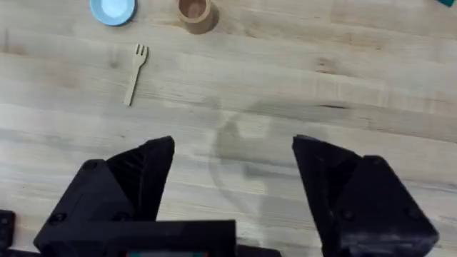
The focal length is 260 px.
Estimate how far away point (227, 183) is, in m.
0.485
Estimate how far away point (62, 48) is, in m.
0.474
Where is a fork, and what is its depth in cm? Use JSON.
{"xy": [140, 56], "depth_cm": 47.4}
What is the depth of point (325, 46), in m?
0.473
